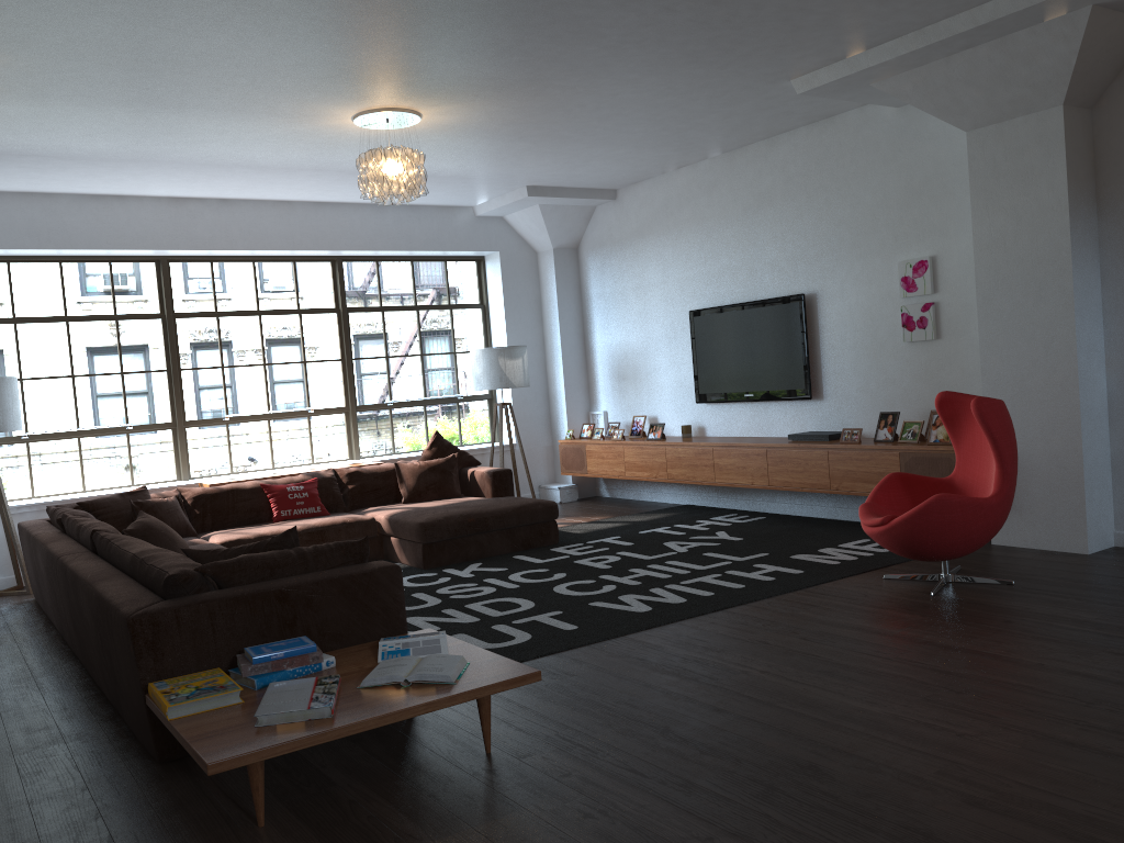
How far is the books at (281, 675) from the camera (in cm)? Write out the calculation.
Edges: (234, 681), (335, 664)
Physical size ≈ 36.9 cm
Size in pixels = √((335 - 234)² + (681 - 664)²) = 102 px
Focal length ≈ 970 px
Depth = focal length · physical size / size in pixels = 970 · 36.9 / 102 = 350.9 cm
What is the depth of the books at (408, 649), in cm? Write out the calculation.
Edges: (378, 650), (446, 640)
Physical size ≈ 26.5 cm
Size in pixels = √((446 - 378)² + (650 - 640)²) = 69 px
Depth = focal length · physical size / size in pixels = 970 · 26.5 / 69 = 372.5 cm
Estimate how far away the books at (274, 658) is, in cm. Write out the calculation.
Edges: (238, 664), (319, 648)
Physical size ≈ 29.9 cm
Size in pixels = √((319 - 238)² + (664 - 648)²) = 83 px
Depth = focal length · physical size / size in pixels = 970 · 29.9 / 83 = 349.4 cm
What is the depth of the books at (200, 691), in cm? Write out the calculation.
Edges: (154, 703), (237, 685)
Physical size ≈ 29.0 cm
Size in pixels = √((237 - 154)² + (703 - 685)²) = 85 px
Depth = focal length · physical size / size in pixels = 970 · 29.0 / 85 = 330.9 cm
